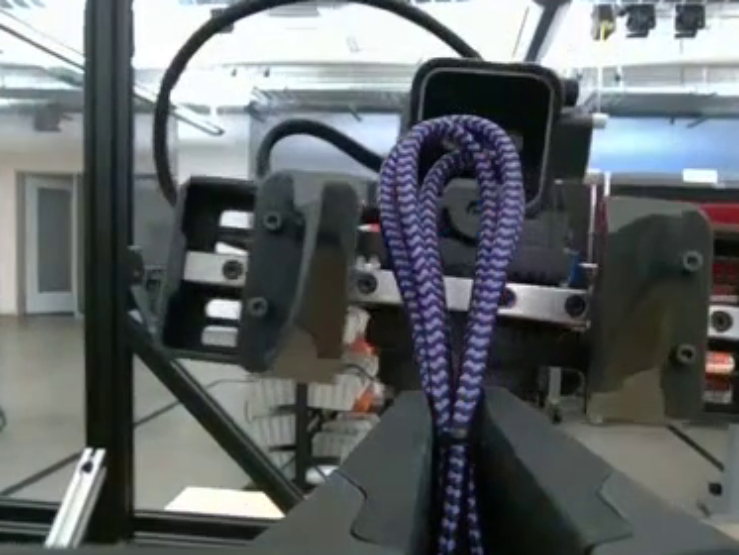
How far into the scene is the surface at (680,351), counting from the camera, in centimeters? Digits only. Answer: 16.2
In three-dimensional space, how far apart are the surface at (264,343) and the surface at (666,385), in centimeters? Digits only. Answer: 10.7
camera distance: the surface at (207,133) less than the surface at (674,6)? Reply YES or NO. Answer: NO
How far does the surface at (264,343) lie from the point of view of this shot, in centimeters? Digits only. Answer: 17.4
